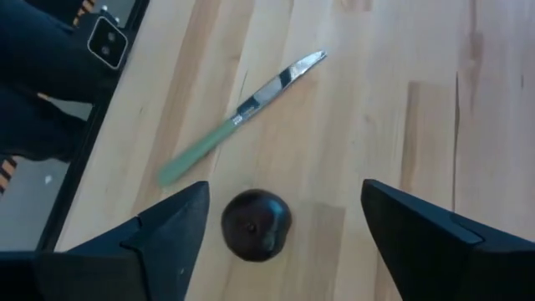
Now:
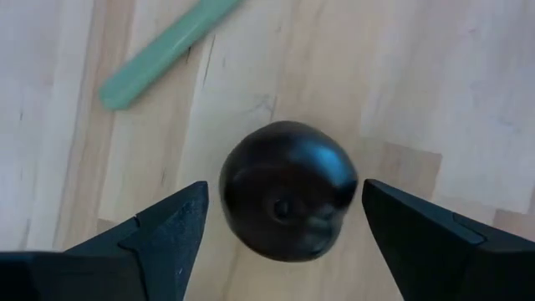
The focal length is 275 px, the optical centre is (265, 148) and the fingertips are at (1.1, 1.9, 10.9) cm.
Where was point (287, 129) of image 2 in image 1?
[255, 191]
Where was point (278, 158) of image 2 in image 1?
[248, 204]
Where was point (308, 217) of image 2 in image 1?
[264, 232]
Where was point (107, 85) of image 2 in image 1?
[159, 173]
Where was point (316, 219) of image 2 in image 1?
[269, 233]
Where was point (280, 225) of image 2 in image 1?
[250, 236]
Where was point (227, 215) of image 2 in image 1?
[224, 236]
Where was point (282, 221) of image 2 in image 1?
[251, 234]
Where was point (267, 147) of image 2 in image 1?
[244, 200]
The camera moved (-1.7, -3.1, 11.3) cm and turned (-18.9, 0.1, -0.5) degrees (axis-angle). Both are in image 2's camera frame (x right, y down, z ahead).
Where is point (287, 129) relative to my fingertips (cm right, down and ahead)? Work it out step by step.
In image 1: (255, 191)
Lens distortion: small
Without the rotation = (255, 191) rotated by (18.9, -0.1, 0.5) degrees = (255, 99)
Parallax in x = 255 - 287 = -32 px
Pixels from centre = 255 - 265 = -10 px
Depth = (focal length * move right - pixels from centre * move ahead) / parallax = (275 * (-1.7) - (-10) * 11.3) / (-32) = (-467.5 - (-113)) / (-32) = -354.5 / (-32) = 11.1 cm
Right of the camera = (x - centre x) * depth / focal length = (287 - 265) * 11.1 / 275 = 0.9 cm
Down from the camera = (y - centre y) * depth / focal length = (129 - 148) * 11.1 / 275 = -0.8 cm
Offset = (right, down, depth) - fingertips = (0.9, -0.8, 11.1) - (1.1, 1.9, 10.9) = (-0.2, -2.7, 0.2) cm
Would closing now pinch that exact spot? no
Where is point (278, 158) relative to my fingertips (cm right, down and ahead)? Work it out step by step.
In image 1: (248, 204)
Lens distortion: small
Without the rotation = (248, 204) rotated by (18.9, -0.1, 0.5) degrees = (248, 112)
Parallax in y = 112 - 158 = -46 px
Pixels from centre = 112 - 148 = -36 px
Depth = (focal length * move down - pixels from centre * move ahead) / parallax = (275 * (-3.1) - (-36) * 11.3) / (-46) = (-852.5 - (-406.8)) / (-46) = -445.7 / (-46) = 9.7 cm
Right of the camera = (x - centre x) * depth / focal length = (278 - 265) * 9.7 / 275 = 0.5 cm
Down from the camera = (y - centre y) * depth / focal length = (158 - 148) * 9.7 / 275 = 0.4 cm
Offset = (right, down, depth) - fingertips = (0.5, 0.4, 9.7) - (1.1, 1.9, 10.9) = (-0.6, -1.5, -1.2) cm
Would closing now pinch that exact spot? no
